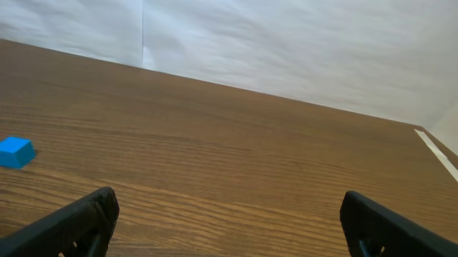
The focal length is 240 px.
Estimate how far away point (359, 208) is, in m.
0.085
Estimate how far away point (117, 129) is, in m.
0.388
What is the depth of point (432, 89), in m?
0.603
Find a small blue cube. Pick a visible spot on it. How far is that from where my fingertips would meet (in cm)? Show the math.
Where the fingertips would meet: pixel (228, 202), depth ≈ 9.9 cm
Small blue cube: pixel (16, 147), depth ≈ 28.2 cm
Forward = object depth - fingertip depth = 28.2 - 9.9 = 18.3 cm
Right of the fingertips ≈ -25.7 cm
Down from the fingertips ≈ -1.0 cm
Distance = √(forward² + right² + down²) = √(18.3² + (-25.7)² + (-1.0)²) = 31.6 cm
